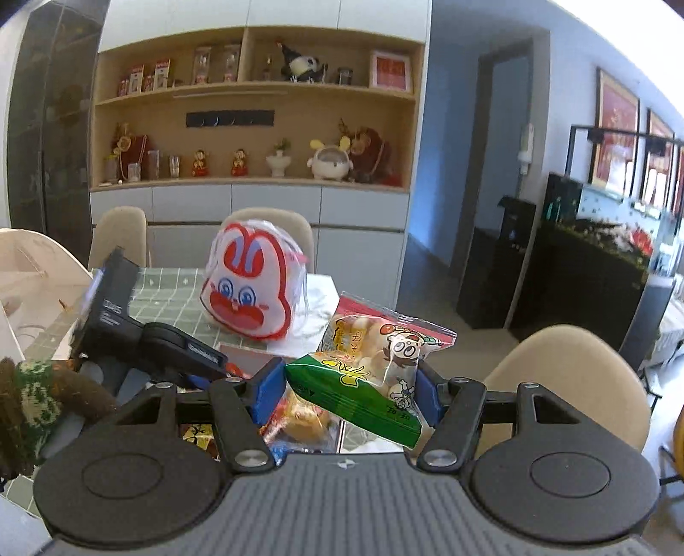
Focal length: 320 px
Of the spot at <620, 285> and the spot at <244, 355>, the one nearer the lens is the spot at <244, 355>.
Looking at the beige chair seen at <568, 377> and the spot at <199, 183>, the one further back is the spot at <199, 183>.
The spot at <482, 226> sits 112.2 in from the camera.
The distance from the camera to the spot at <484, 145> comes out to 107.6 in.
